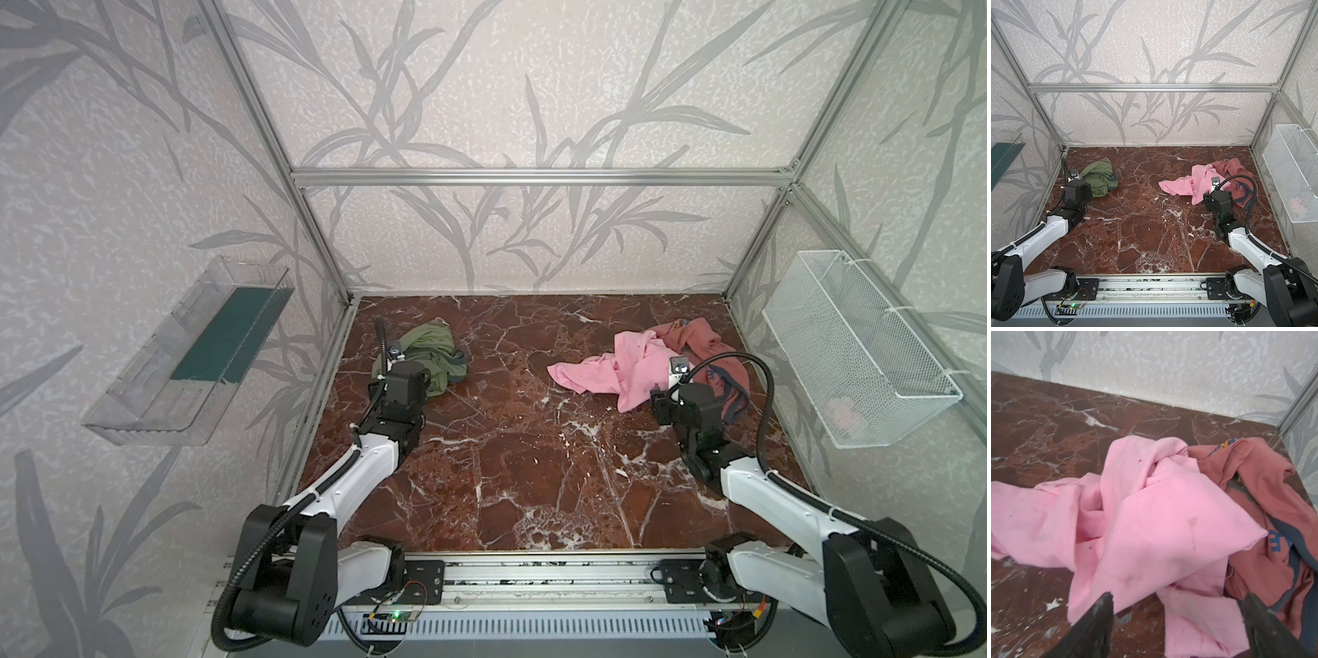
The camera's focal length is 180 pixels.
Q1. Work out how far left or right the salmon-red shirt at 1275,489 is from the claw.
A1. Right 0.127 m

Q2. distance gripper fingertips→the light pink cloth at 1147,523?
A2. Approx. 0.087 m

Q3. Along the line the hand is pointing, how far ahead of the fingertips does the salmon-red shirt at 1275,489 lie?
A3. Approx. 0.146 m

